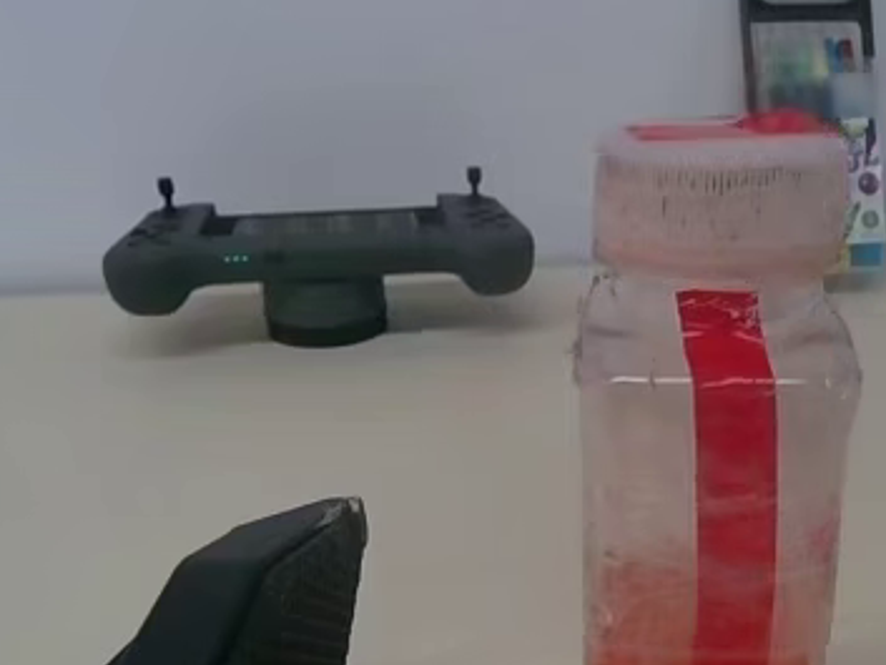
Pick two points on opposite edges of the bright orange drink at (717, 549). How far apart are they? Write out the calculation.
Actual size ≈ 4.0 cm
Edge pixels: (584, 552), (840, 548)
Size in pixels = √((840 - 584)² + (552 - 548)²) = 256 px
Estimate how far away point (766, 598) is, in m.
0.155
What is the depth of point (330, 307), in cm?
51.2
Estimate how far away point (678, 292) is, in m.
0.147
